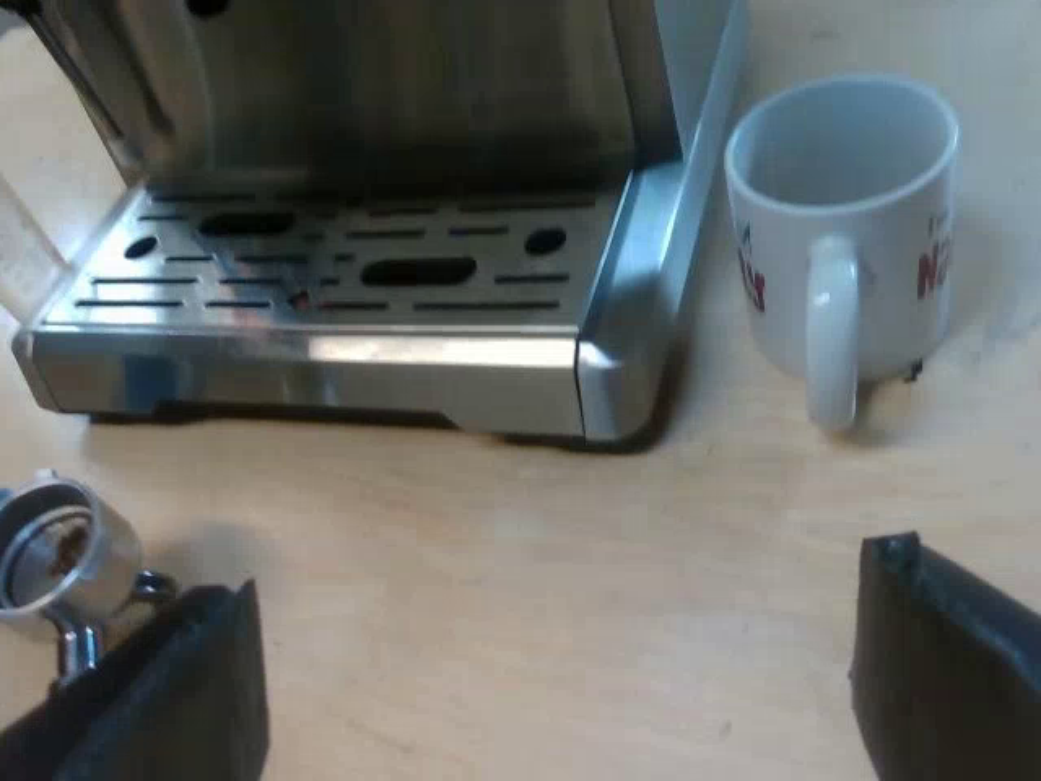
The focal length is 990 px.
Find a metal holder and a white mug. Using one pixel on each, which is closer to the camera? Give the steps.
Metal holder: pixel (49, 554), depth ≈ 39.7 cm
White mug: pixel (848, 228), depth ≈ 34.4 cm
Depths: 34.4 < 39.7
Closer: white mug
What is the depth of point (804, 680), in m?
0.334
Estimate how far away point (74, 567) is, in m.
0.391
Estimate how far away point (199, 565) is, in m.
0.438
